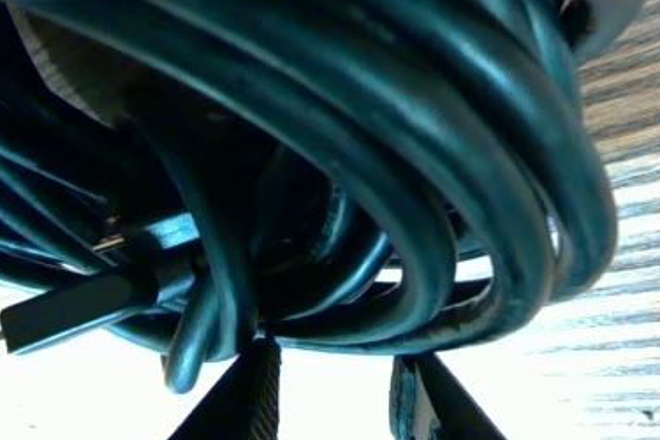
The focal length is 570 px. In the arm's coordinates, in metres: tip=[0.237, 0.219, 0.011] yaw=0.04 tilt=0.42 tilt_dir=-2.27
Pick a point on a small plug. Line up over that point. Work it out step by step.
Small plug: pixel (74, 308)
Going straight down, the gripper lands at: (376, 257)
Offset right in the picture ≈ -0.042 m
Offset up in the picture ≈ 0.011 m (as if seen from straight overhead; perspective puts the point's pixel below the landing spot)
Picture right, in the arm's axes = (cos(yaw), sin(yaw)) = (cos(0.04), sin(0.04)) = (0.999, 0.040)
Picture up, in the arm's axes = (-sin(yaw), cos(yaw)) = (-0.040, 0.999)
Move = offset right × picture right + offset up × picture up = -0.042 × (0.999, 0.040) + 0.011 × (-0.040, 0.999) = (-0.042, 0.009) m
Target = tip + move = (0.237, 0.219) + (-0.042, 0.009) = (0.195, 0.228) m
Length of the move = √((-0.042)² + 0.009²) = 0.043 m
Already lined up (within 0.02 m)? 0.043 ≥ 0.02, so no
